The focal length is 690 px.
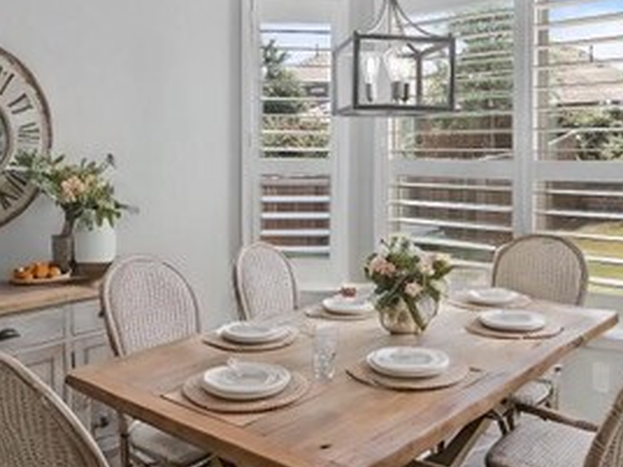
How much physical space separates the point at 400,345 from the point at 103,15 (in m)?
2.38

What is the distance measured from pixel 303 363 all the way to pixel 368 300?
2.40 ft

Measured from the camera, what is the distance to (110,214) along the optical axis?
131 inches

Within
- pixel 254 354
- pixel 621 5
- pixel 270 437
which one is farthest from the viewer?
pixel 621 5

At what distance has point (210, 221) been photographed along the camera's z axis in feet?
13.8

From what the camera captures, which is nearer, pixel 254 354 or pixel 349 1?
pixel 254 354

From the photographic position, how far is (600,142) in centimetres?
327

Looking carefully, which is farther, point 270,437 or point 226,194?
point 226,194

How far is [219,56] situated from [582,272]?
2.42 m

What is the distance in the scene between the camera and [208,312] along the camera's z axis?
422 centimetres

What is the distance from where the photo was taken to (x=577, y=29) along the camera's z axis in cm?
329

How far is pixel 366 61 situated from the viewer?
231cm

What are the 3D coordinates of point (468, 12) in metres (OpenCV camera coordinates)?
(0.89, -1.25, 3.75)

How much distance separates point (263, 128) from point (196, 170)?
494mm

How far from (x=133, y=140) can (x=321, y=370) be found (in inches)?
85.8

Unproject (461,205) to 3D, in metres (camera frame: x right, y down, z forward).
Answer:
(0.86, -0.17, 3.87)

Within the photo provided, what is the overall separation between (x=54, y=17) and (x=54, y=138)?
60 centimetres

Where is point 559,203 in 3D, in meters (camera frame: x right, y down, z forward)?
(1.27, -0.16, 3.46)

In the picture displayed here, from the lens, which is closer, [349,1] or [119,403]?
[119,403]

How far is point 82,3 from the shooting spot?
3.52 meters

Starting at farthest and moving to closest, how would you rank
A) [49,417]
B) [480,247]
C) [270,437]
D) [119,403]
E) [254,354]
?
1. [480,247]
2. [254,354]
3. [119,403]
4. [270,437]
5. [49,417]

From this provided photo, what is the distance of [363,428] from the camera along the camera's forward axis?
1.75m

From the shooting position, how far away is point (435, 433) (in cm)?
175
